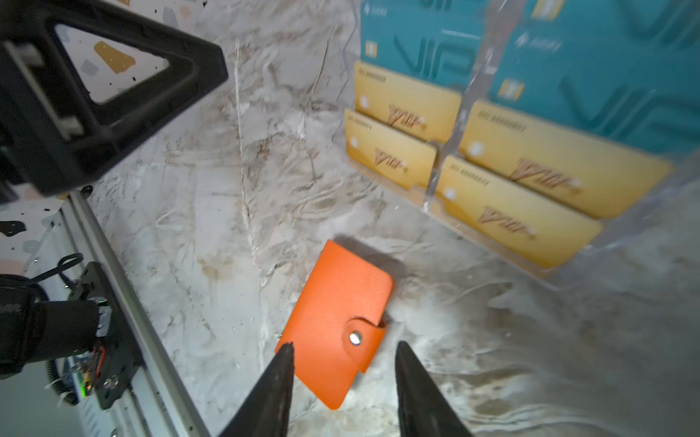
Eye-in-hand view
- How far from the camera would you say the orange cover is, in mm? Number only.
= 195
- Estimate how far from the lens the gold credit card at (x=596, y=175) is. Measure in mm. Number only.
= 120
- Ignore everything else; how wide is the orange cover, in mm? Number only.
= 74
